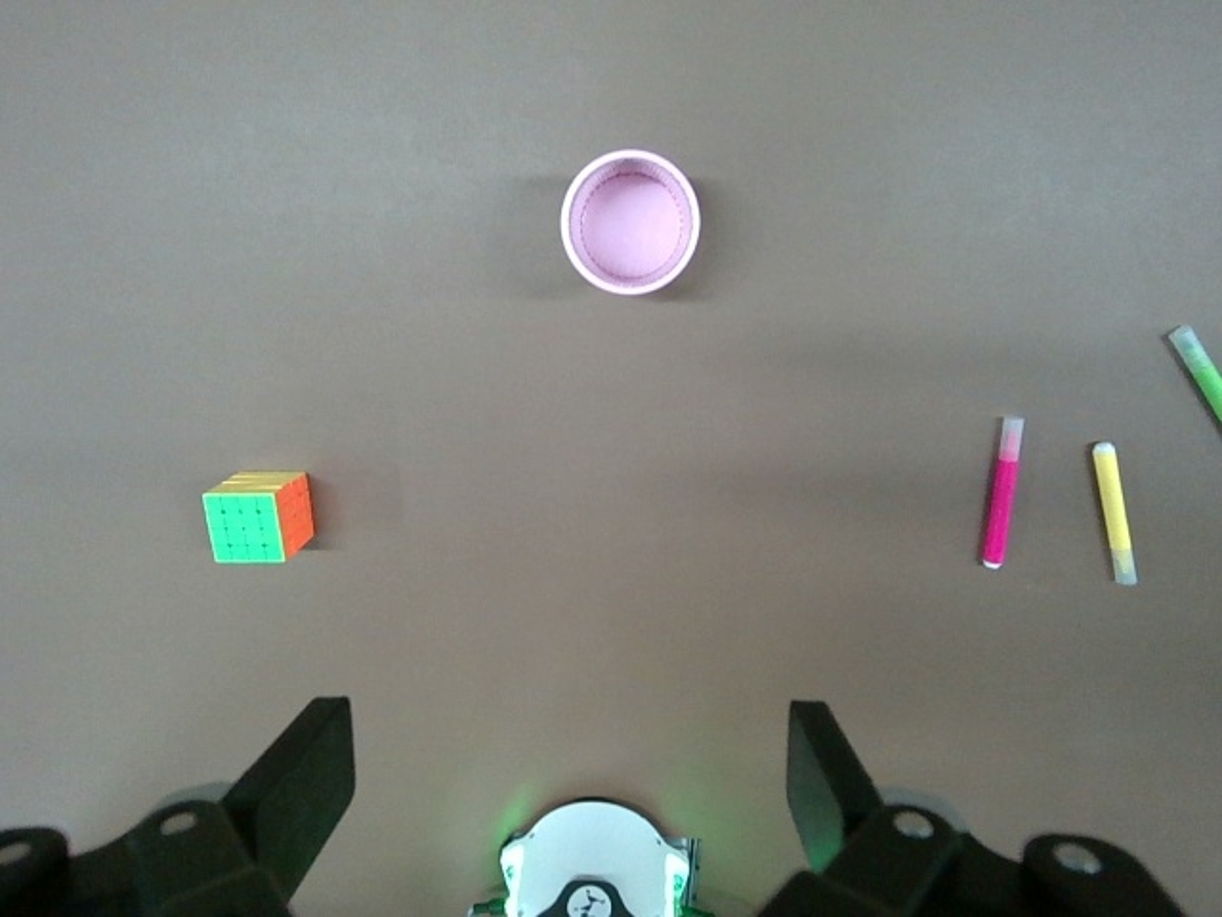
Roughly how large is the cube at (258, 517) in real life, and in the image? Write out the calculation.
Real size: about 7.5 cm
Edge pixels: (258, 472), (258, 562)
Size in the image = 562 - 472 = 90 px
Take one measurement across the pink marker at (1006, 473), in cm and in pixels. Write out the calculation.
Real size: about 13.1 cm
Edge pixels: (991, 568), (1015, 417)
Size in the image = sqrt((1015 - 991)^2 + (568 - 417)^2) = 153 px
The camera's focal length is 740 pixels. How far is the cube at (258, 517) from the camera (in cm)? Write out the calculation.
Distance from the camera = focal length * real size / size in the image = 740 * 7.5 / 90 = 61.7 cm
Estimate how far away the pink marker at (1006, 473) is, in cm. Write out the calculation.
Distance from the camera = focal length * real size / size in the image = 740 * 13.1 / 153 = 63.4 cm
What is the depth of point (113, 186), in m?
0.57
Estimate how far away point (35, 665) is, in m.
0.70
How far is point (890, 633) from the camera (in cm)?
66.4
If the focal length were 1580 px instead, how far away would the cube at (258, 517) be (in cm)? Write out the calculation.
Distance from the camera = focal length * real size / size in the image = 1580 * 7.5 / 90 = 131.7 cm
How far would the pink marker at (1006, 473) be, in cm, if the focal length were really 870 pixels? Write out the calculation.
Distance from the camera = focal length * real size / size in the image = 870 * 13.1 / 153 = 74.5 cm
